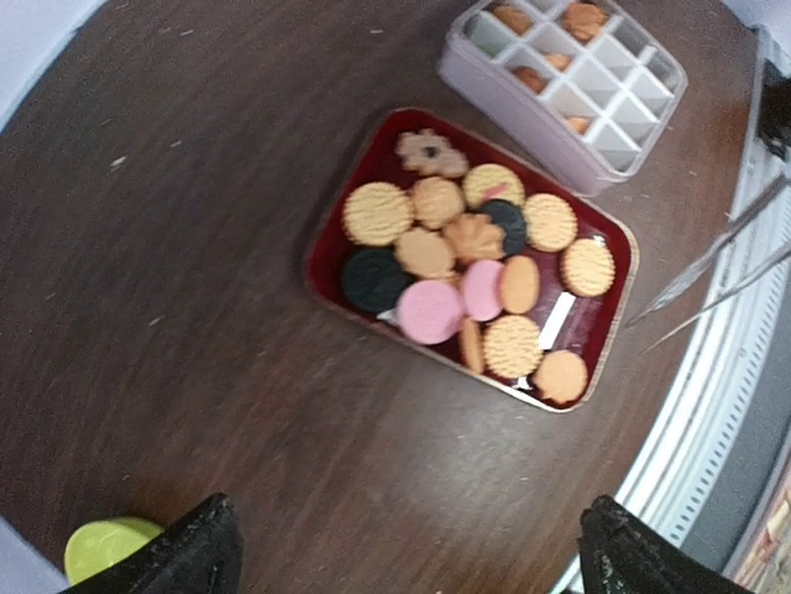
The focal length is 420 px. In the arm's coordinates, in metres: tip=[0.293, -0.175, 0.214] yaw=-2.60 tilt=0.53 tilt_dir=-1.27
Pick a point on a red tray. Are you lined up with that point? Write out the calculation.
Red tray: at (588, 328)
Going straight down, the gripper lands at: (370, 408)
Offset right in the picture ≈ 0.178 m
Offset up in the picture ≈ 0.060 m
Picture right, in the arm's axes = (cos(yaw), sin(yaw)) = (cos(-2.60), sin(-2.60)) = (-0.857, -0.516)
Picture up, in the arm's axes = (-sin(yaw), cos(yaw)) = (0.516, -0.857)
Move = offset right * picture right + offset up * picture up = 0.178 * (-0.857, -0.516) + 0.060 * (0.516, -0.857) = (-0.122, -0.143) m
Target = tip + move = (0.293, -0.175) + (-0.122, -0.143) = (0.171, -0.318) m
Length of the move = sqrt((-0.122)^2 + (-0.143)^2) = 0.188 m
Lined up (within 0.02 m)? 0.188 >= 0.02, so no
